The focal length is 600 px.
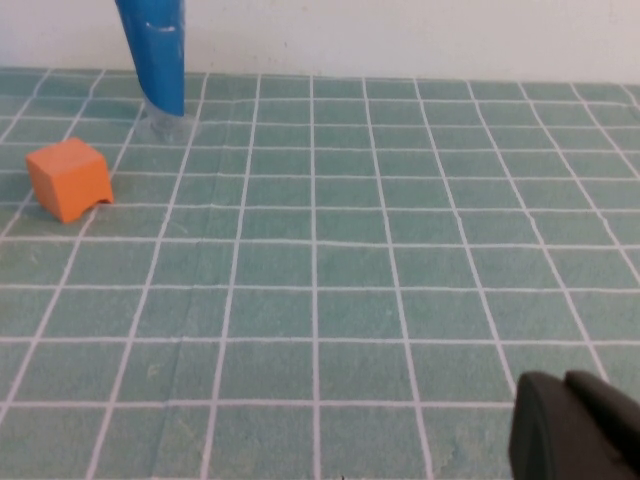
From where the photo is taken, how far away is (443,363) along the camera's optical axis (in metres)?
0.31

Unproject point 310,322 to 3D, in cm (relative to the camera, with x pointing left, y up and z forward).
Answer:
(0.1, -4.1, 33.1)

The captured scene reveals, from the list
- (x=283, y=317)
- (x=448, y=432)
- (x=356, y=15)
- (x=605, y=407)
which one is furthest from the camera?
(x=356, y=15)

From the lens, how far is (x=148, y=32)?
421 mm

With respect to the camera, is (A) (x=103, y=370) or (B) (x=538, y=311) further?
(B) (x=538, y=311)

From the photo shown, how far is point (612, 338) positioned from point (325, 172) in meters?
0.22

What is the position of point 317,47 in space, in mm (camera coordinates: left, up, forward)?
(-5, 187, 563)

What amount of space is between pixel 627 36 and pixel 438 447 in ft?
1.51

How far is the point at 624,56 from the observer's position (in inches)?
22.39

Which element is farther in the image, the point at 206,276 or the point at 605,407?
the point at 206,276

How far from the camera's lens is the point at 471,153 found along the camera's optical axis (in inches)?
18.74

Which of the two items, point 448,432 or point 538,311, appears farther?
point 538,311

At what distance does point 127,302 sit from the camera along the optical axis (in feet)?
1.11

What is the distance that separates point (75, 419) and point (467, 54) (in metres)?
0.46

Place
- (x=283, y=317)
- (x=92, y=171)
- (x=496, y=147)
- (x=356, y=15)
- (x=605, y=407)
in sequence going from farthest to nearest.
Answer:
(x=356, y=15), (x=496, y=147), (x=92, y=171), (x=283, y=317), (x=605, y=407)

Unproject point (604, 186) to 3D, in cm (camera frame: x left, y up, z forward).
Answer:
(-21.4, 4.6, 44.7)

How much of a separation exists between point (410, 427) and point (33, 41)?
0.49m

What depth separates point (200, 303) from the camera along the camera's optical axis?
0.34m

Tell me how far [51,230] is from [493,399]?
0.927ft

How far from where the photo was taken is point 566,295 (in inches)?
14.04

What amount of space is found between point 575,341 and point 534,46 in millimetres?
338

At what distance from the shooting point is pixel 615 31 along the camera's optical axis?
55.3cm

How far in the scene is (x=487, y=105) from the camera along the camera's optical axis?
54.0 centimetres
